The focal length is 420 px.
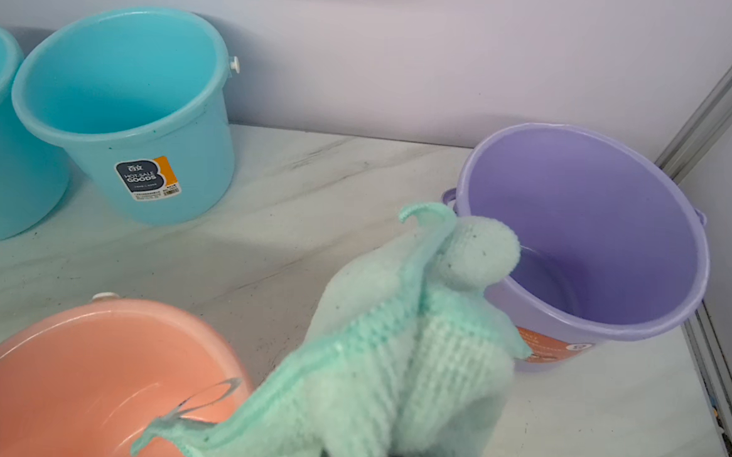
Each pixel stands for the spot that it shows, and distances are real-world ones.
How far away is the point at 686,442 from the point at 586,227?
0.224 meters

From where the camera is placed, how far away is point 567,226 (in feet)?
1.622

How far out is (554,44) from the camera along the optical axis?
1.770 ft

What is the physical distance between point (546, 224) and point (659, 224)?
0.124m

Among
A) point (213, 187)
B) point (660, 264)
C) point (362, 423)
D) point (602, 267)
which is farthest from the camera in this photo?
point (213, 187)

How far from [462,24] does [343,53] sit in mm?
163

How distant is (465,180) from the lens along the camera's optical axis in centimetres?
38.4

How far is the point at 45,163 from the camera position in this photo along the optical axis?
531 mm

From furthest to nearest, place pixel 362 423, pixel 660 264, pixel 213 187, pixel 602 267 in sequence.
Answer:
pixel 213 187 > pixel 602 267 > pixel 660 264 > pixel 362 423

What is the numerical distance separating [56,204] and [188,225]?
18.7 cm

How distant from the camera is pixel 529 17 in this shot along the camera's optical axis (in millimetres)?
514

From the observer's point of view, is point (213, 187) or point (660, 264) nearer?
point (660, 264)

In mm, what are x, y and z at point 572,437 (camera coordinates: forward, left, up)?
(449, -211, -199)

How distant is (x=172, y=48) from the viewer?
0.533 meters

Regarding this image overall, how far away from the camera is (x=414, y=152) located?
25.89 inches

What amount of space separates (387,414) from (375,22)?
1.781ft

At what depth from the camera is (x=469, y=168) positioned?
1.280 ft

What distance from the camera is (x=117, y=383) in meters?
0.354

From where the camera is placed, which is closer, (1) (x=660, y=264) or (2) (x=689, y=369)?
(1) (x=660, y=264)

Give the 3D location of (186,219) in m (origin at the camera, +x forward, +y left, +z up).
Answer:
(0.563, 0.241, 0.012)

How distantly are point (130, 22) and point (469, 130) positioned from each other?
0.494 metres

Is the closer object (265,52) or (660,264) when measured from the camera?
(660,264)

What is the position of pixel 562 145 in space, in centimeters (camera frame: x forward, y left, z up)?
(43.9, -20.4, 8.1)
